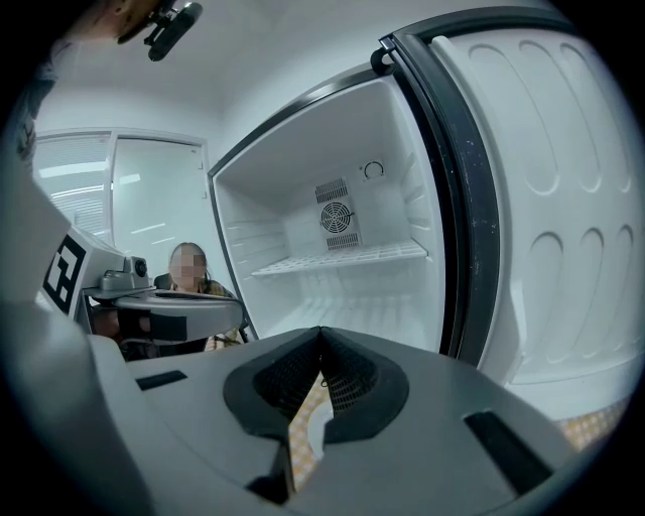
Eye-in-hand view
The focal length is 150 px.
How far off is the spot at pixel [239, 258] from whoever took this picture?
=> about 31.7 cm
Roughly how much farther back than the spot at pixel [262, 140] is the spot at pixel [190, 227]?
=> about 93.4 cm
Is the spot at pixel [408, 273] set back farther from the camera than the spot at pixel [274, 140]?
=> yes
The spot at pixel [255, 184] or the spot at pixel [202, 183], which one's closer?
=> the spot at pixel [255, 184]
